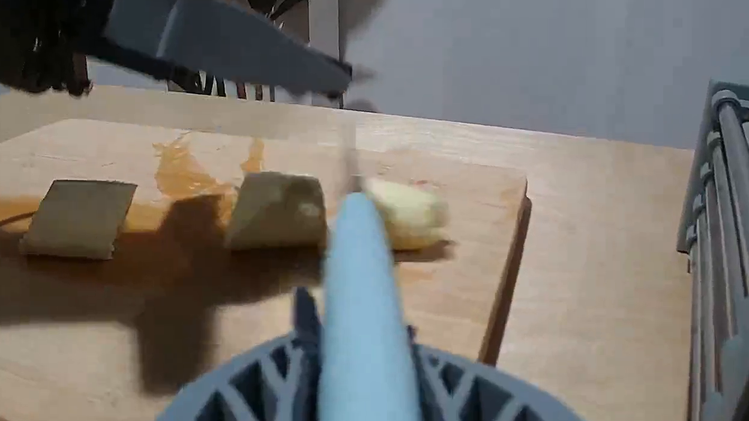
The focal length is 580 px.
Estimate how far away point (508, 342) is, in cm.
22.6
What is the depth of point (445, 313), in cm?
21.4
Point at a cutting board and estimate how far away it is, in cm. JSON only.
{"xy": [83, 338], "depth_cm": 20.0}
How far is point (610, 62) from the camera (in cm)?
147.3
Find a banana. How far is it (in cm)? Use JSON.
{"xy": [75, 220], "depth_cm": 23.7}
